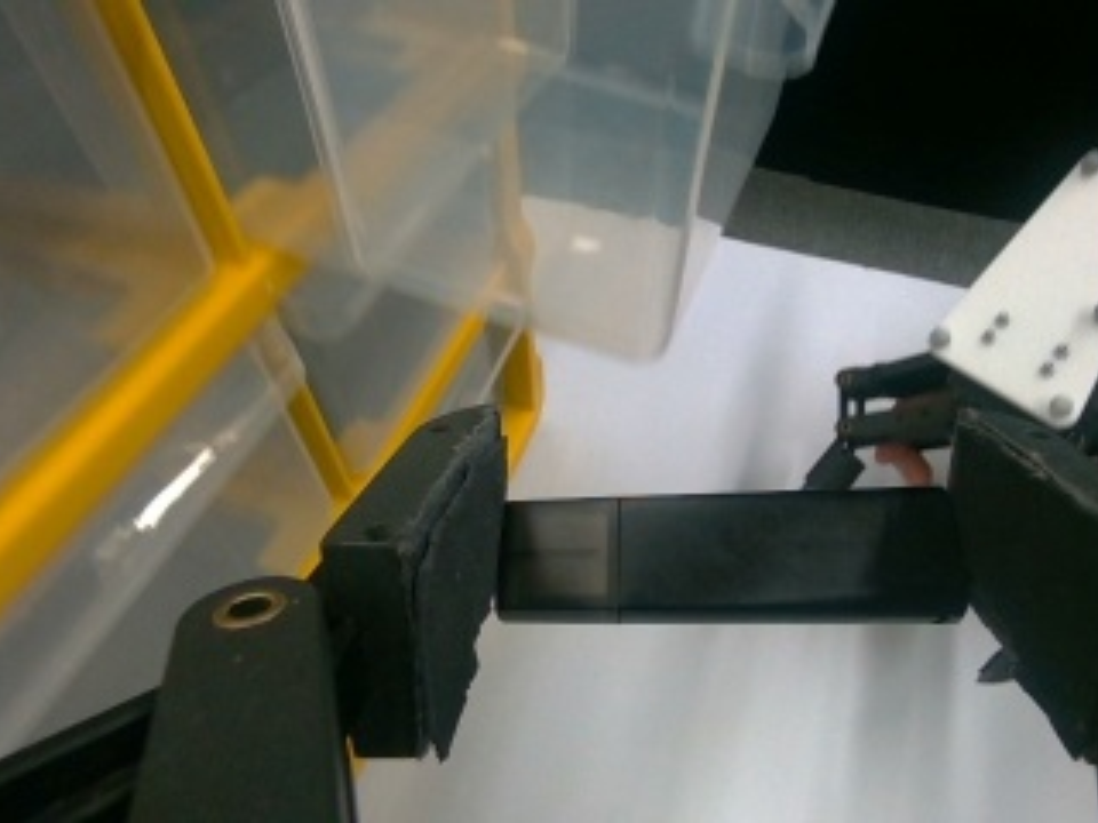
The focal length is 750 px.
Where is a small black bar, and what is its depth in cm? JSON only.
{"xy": [732, 553], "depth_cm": 8.9}
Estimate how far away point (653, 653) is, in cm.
33.9
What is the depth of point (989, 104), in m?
1.248
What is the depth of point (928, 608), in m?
0.086
